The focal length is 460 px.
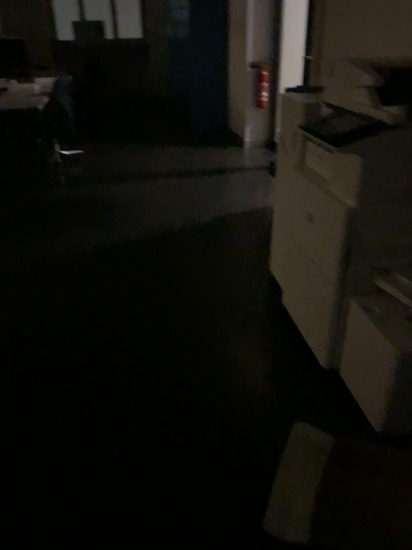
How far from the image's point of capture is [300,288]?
198cm

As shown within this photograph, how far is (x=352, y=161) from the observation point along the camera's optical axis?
1.69 meters

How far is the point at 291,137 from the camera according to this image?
2.04 m

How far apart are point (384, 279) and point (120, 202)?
2746 mm

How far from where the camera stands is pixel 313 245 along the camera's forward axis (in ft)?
6.00

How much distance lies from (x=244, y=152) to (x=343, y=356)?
344cm

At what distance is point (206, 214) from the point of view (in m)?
3.61

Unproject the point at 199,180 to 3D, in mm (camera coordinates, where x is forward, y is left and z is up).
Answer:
(4395, 53, 848)

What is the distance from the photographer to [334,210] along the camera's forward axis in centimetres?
170

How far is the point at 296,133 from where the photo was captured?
205 cm

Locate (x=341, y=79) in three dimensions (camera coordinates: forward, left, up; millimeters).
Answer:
(1801, -535, 744)

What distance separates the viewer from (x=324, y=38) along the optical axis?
3049 millimetres

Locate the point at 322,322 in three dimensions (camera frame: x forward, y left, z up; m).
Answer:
(1.86, -0.47, -0.22)

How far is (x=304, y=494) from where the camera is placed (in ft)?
3.80

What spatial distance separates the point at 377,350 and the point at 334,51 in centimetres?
215
